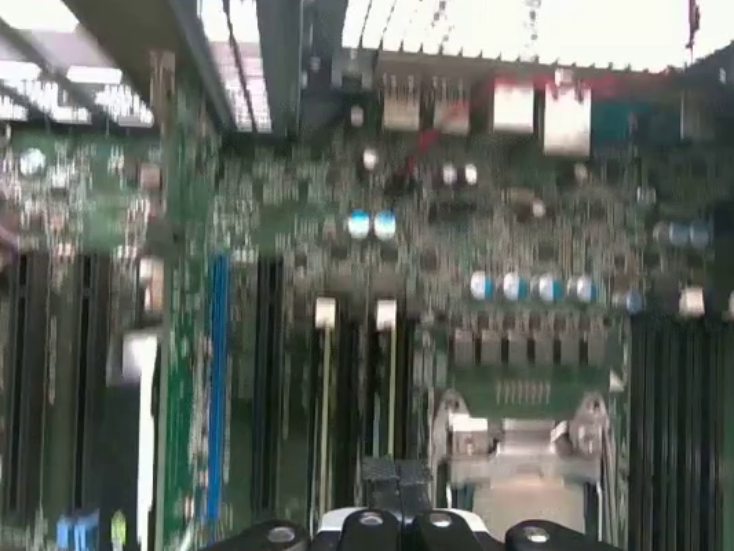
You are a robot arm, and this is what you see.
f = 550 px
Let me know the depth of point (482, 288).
around 20cm
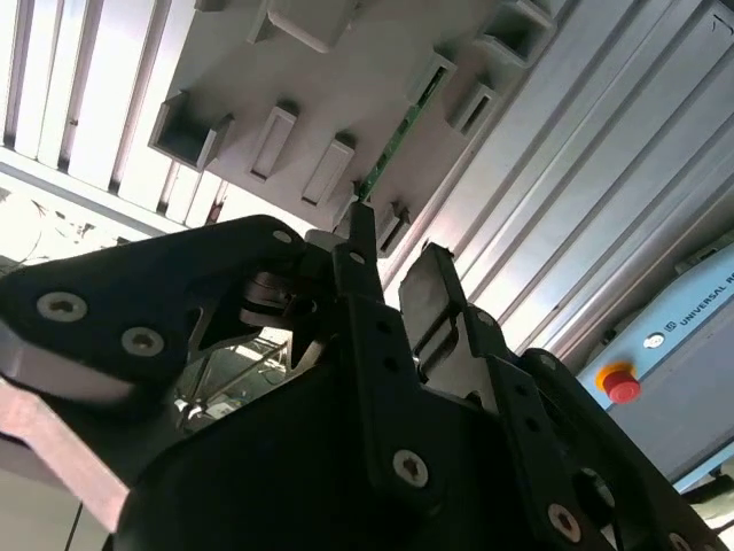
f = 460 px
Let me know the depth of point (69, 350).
around 6cm
